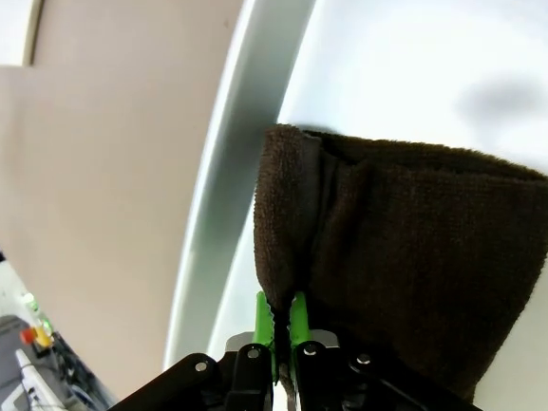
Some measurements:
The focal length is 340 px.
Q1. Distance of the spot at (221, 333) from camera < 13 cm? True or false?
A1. False

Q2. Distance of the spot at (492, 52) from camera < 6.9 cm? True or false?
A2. False

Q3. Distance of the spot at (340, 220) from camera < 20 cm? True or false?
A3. True

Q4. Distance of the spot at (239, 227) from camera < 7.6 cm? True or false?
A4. False

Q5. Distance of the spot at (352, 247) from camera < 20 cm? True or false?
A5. True

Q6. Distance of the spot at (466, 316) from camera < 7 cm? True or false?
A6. False

